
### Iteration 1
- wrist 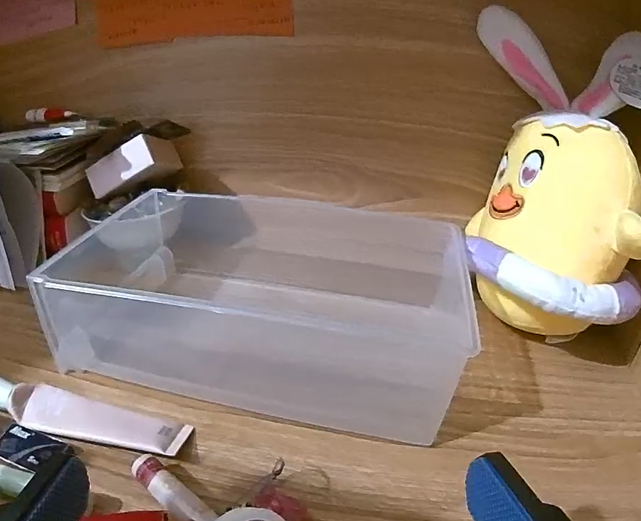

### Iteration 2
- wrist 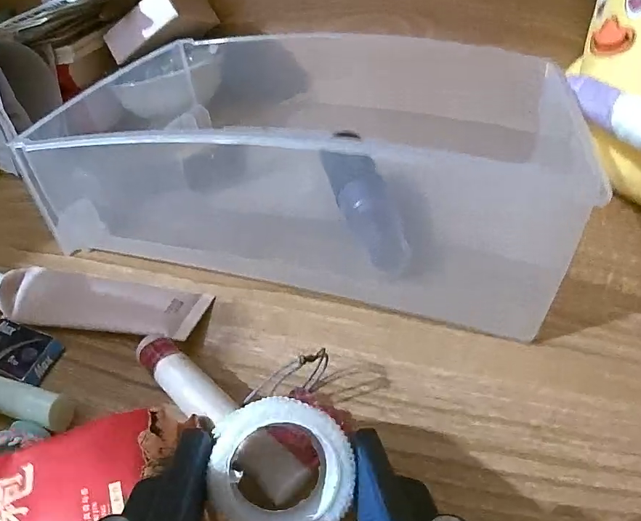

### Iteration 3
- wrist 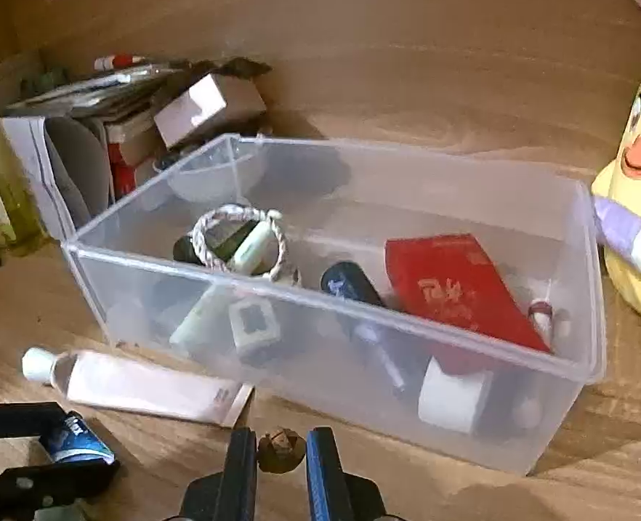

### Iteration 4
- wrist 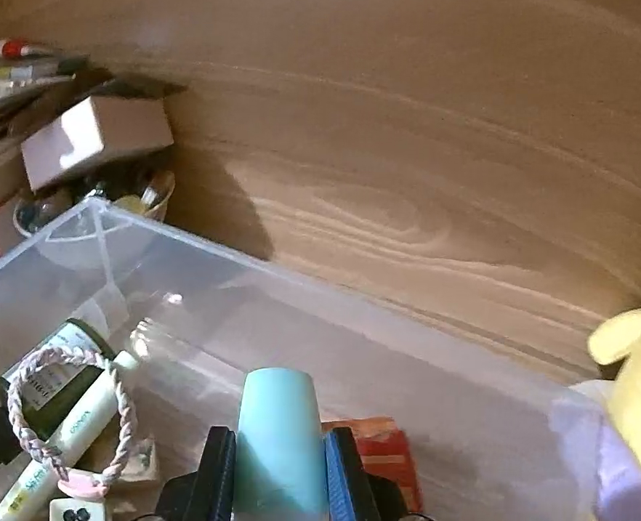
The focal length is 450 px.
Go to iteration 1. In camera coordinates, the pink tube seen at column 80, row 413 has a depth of 22.4cm.
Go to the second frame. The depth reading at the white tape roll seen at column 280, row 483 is 11.6cm.
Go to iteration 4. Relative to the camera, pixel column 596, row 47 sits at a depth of 17.1cm.
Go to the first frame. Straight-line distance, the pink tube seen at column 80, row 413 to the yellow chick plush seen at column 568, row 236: 32.8cm.
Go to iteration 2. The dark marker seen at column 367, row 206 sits 15.1cm from the camera.
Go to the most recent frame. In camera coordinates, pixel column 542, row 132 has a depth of 20.7cm.
